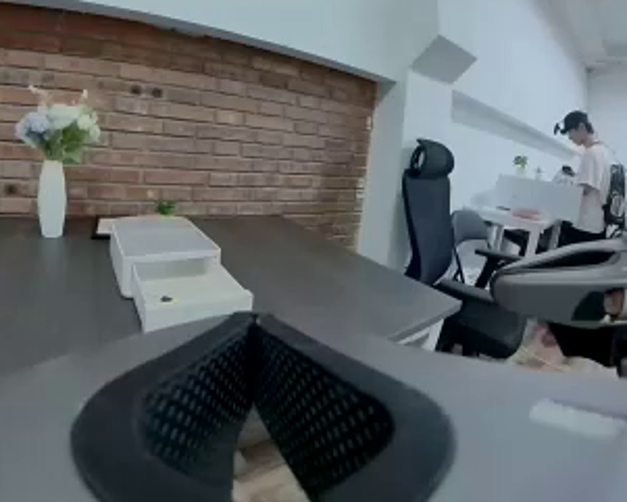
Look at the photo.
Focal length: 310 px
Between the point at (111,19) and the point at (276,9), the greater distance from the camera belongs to the point at (276,9).
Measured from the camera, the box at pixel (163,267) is 57.8 cm away.
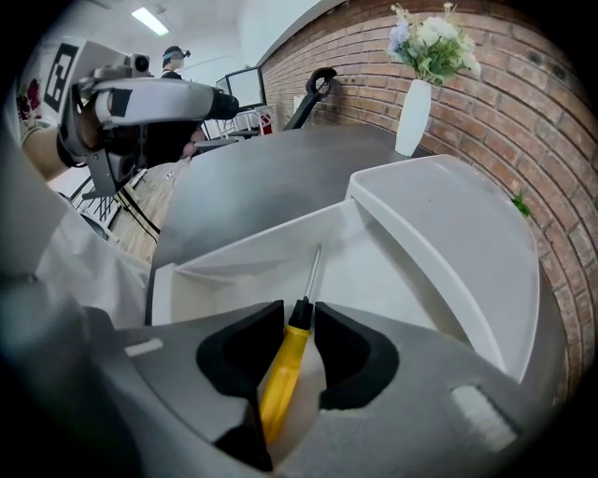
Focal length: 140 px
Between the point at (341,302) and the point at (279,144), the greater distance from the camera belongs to the point at (279,144).
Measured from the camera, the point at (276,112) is 167.8 cm away.
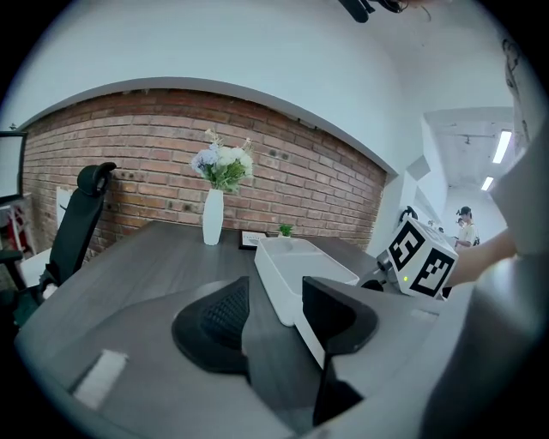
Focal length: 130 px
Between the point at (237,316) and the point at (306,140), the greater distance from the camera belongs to the point at (306,140).
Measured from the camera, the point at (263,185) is 66.9 cm away.
